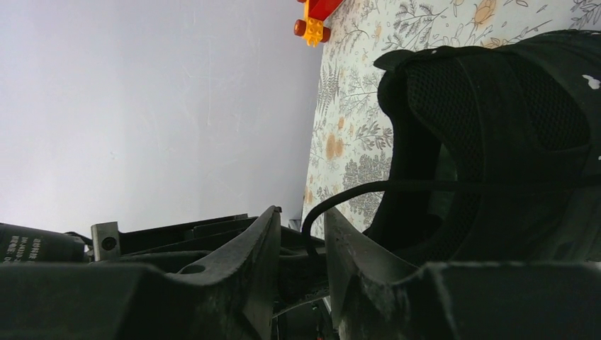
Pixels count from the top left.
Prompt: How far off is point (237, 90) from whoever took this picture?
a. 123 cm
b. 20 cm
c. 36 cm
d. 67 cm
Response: d. 67 cm

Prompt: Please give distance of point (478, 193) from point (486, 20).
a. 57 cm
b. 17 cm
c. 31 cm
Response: b. 17 cm

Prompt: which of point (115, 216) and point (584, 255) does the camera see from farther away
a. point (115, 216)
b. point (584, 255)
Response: a. point (115, 216)

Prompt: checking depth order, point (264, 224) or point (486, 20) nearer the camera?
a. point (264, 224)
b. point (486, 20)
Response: a. point (264, 224)

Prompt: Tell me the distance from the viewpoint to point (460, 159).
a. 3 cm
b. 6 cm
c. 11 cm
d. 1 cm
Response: c. 11 cm

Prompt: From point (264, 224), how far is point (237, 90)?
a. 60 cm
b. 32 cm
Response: a. 60 cm

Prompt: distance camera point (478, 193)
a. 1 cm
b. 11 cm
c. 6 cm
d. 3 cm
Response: b. 11 cm

